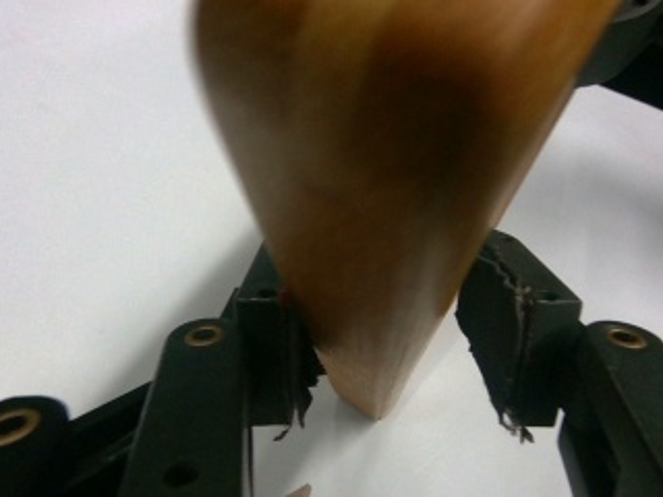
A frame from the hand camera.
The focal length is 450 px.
<question>Does the camera see the spot at pixel 117,129 at a greater distance than the spot at pixel 34,348? Answer yes or no.</question>
<answer>Yes</answer>
<question>Determine whether the spot at pixel 114,270 is positioned farther from the camera than the spot at pixel 67,160. Answer yes or no.</question>
<answer>No</answer>
<question>What's the camera's distance to the spot at pixel 514,466 in centimeters? Number only.</question>
<answer>16.8</answer>
<question>does the spot at pixel 552,251 exceed 50 cm in distance from the camera
Answer yes or no.</question>
<answer>No</answer>
<question>Distance of the spot at pixel 146,340 from the lens in centimeters? Number only.</question>
<answer>18.0</answer>
